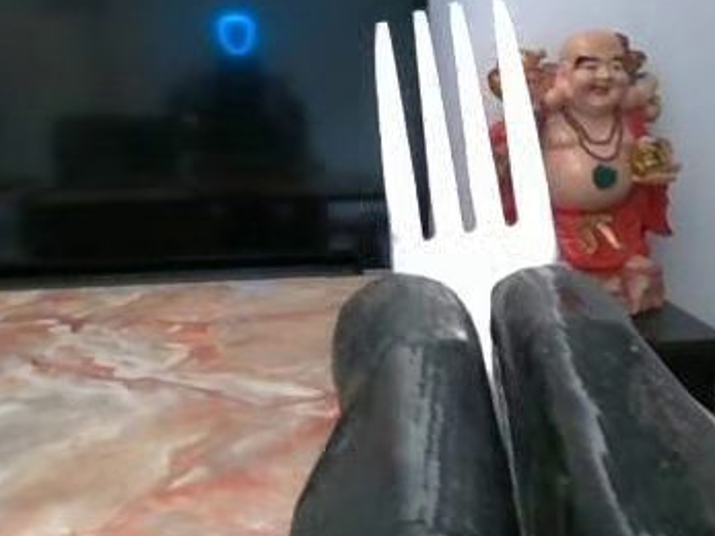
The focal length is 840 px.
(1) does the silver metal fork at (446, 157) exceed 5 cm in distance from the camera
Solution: Yes.
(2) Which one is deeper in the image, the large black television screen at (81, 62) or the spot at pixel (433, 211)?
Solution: The large black television screen at (81, 62), it's more distant.
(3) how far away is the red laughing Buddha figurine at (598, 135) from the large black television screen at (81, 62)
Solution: Roughly 59.2 cm.
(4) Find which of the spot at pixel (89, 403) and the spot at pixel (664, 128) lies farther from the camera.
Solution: My answer is the spot at pixel (664, 128).
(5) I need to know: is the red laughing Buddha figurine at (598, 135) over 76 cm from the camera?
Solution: Yes.
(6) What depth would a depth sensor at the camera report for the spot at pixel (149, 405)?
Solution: Depth: 49.6 cm.
